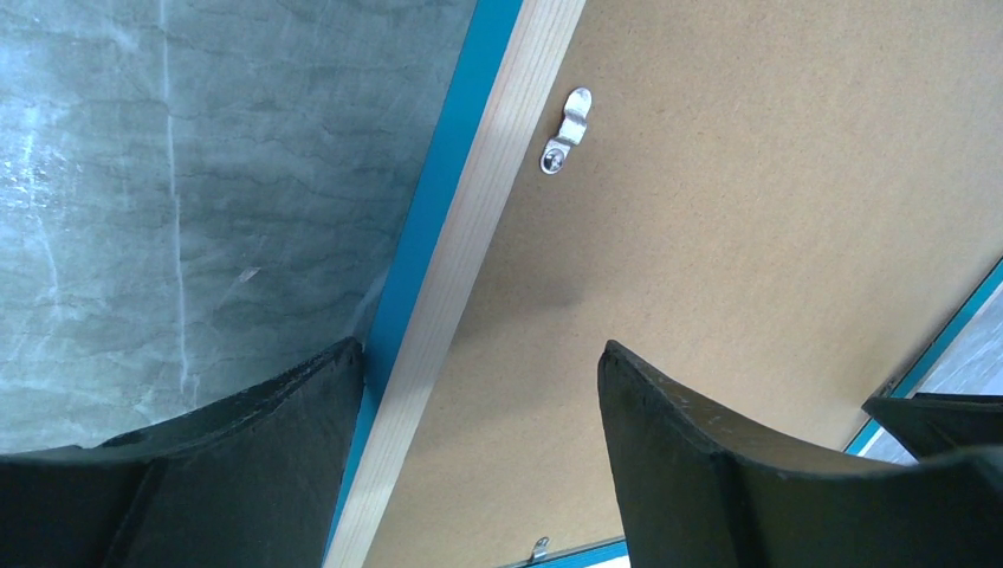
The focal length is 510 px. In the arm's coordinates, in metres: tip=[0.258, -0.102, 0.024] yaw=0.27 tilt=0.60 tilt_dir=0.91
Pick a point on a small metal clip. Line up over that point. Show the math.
Small metal clip: at (565, 141)
Where the gripper would land: (464, 329)
Offset right in the picture ≈ 0.029 m
Offset up in the picture ≈ 0.054 m
Picture right, in the arm's axes = (cos(yaw), sin(yaw)) = (cos(0.27), sin(0.27)) = (0.964, 0.267)
Picture up, in the arm's axes = (-sin(yaw), cos(yaw)) = (-0.267, 0.964)
Move = offset right × picture right + offset up × picture up = 0.029 × (0.964, 0.267) + 0.054 × (-0.267, 0.964) = (0.014, 0.060) m
Target = tip + move = (0.258, -0.102) + (0.014, 0.060) = (0.272, -0.042) m
Distance to move = √(0.014² + 0.060²) = 0.062 m
Lined up to begin with (within 0.02 m)? 0.062 ≥ 0.02, so no
